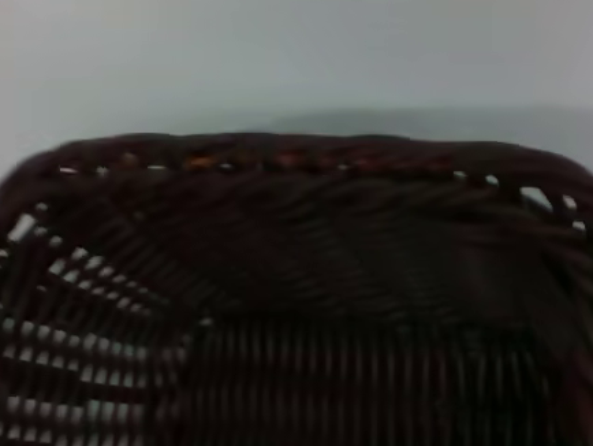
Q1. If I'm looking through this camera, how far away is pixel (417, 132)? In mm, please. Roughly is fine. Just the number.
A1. 355

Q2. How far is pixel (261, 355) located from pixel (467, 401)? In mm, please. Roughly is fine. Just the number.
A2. 89

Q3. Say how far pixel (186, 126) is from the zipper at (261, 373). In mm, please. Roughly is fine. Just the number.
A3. No zipper in this image

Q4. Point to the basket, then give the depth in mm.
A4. (293, 365), 347 mm

